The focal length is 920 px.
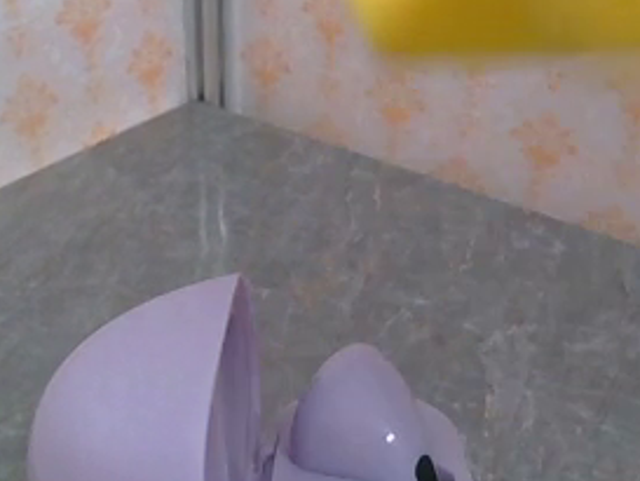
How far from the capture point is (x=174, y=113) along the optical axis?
0.857 m

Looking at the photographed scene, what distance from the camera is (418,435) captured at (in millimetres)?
89

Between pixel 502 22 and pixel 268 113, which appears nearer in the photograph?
pixel 502 22

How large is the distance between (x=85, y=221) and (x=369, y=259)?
208 mm

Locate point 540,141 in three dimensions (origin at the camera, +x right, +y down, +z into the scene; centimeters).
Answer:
(18.2, -8.1, 76.1)

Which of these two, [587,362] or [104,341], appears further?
[587,362]

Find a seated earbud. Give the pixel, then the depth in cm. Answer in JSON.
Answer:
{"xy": [362, 414], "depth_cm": 8.7}

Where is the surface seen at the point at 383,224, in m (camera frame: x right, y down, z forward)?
(0.048, -0.012, 0.696)

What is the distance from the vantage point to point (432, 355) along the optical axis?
1.841 feet

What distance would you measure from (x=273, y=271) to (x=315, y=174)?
15.0 centimetres

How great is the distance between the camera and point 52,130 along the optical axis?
78.8 centimetres

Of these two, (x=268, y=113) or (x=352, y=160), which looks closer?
(x=352, y=160)

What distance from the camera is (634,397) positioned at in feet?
1.747

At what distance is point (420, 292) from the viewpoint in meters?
0.621

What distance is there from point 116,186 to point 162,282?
143mm

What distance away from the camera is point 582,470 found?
18.88 inches

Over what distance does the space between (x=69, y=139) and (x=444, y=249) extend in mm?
347

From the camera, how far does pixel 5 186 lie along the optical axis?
0.720m
